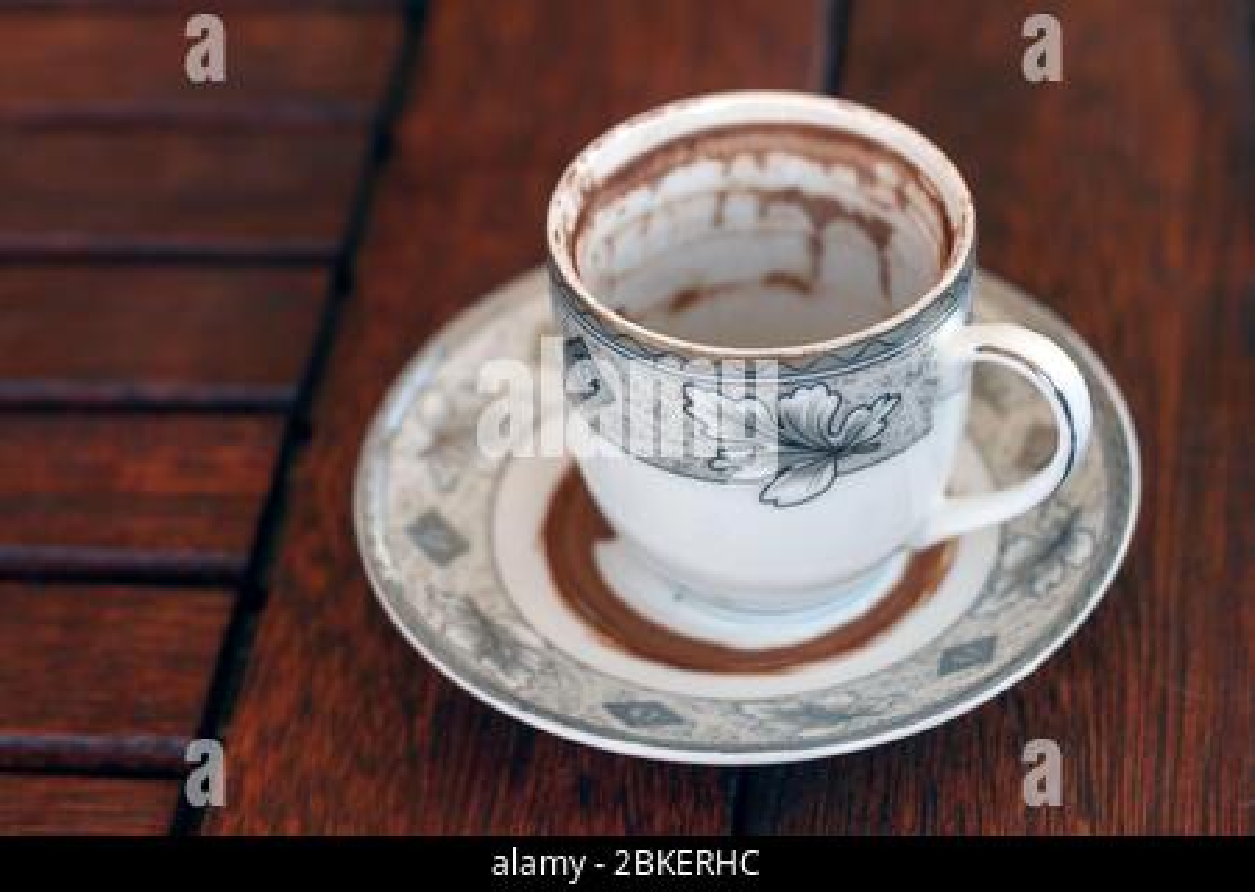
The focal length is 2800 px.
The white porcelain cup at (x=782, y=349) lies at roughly 39.3 cm from the camera.
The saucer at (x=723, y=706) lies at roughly 41.2 cm from the camera.
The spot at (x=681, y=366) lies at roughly 39.3 cm from the camera.
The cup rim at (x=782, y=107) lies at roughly 43.5 cm from the camera.
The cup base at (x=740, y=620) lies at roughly 43.0 cm from the camera.
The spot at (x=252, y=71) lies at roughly 55.4 cm from the camera.
